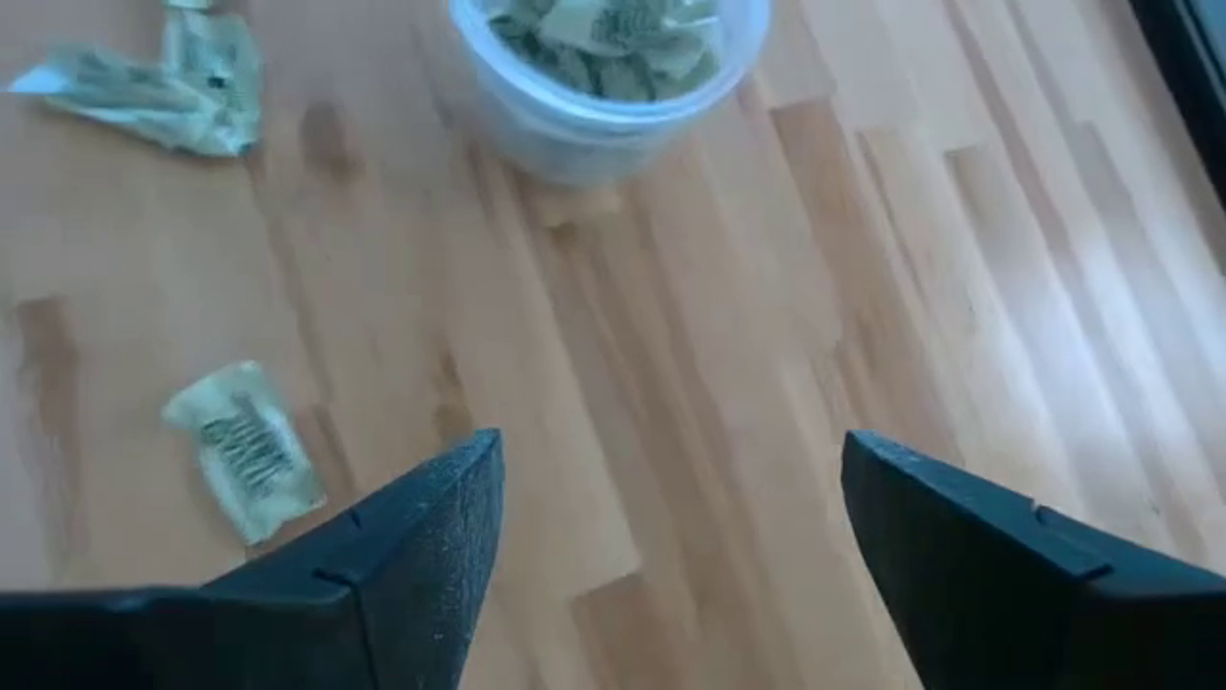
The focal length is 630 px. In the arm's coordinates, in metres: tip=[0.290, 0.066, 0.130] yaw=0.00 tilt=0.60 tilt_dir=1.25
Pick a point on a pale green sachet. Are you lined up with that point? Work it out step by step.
Pale green sachet: pixel (265, 487)
Spot straight below the gripper: (573, 466)
Error right in the image ≈ -0.109 m
Error up in the image ≈ -0.008 m
Image right, in the arm's axes = (cos(yaw), sin(yaw)) = (cos(0.00), sin(0.00)) = (1.000, 0.000)
Image up, in the arm's axes = (-sin(yaw), cos(yaw)) = (0.000, 1.000)
Move = error right * image right + error up * image up = -0.109 * (1.000, 0.000) + (-0.008) * (0.000, 1.000) = (-0.109, -0.008) m
Target = tip + move = (0.290, 0.066) + (-0.109, -0.008) = (0.181, 0.058) m
Length of the move = sqrt((-0.109)^2 + (-0.008)^2) = 0.109 m
Lined up (within 0.02 m)? 0.109 >= 0.02, so no
